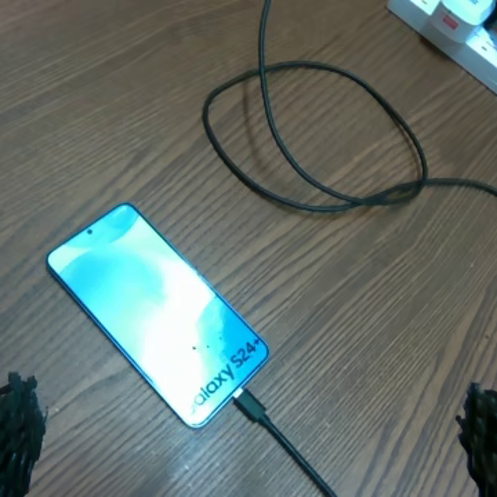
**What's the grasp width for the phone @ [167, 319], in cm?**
I'd put it at 7.4 centimeters.

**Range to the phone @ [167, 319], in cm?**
30.9 centimeters, roughly.

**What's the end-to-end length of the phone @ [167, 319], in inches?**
Approximately 6.2 inches.

